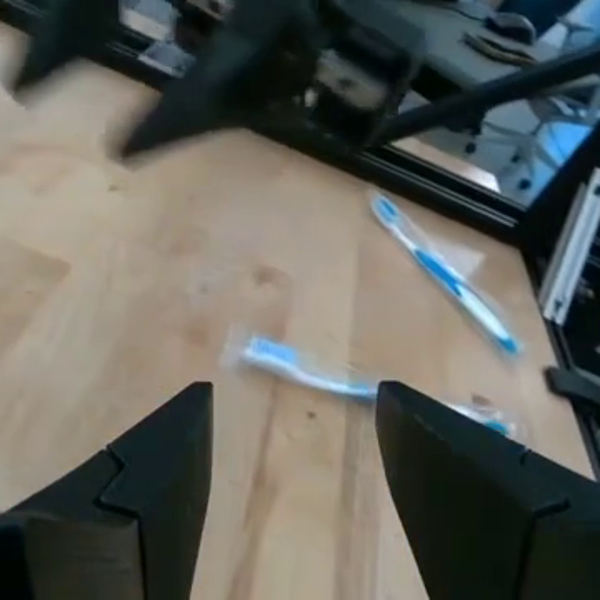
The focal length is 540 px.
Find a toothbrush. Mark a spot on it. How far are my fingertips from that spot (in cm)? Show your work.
Where the fingertips would meet: at (292, 399), depth ≈ 11.0 cm
Toothbrush: at (392, 217), depth ≈ 50.8 cm
Ahead = object depth − fingertip depth = 50.8 − 11.0 = 39.8 cm
Right of the fingertips ≈ 13.1 cm
Down from the fingertips ≈ -10.2 cm
Straight-line distance = √(ahead² + right² + down²) = √(39.8² + 13.1² + (-10.2)²) = 43.1 cm
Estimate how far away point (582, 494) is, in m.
0.06
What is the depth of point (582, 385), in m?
0.42
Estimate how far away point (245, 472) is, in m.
0.27
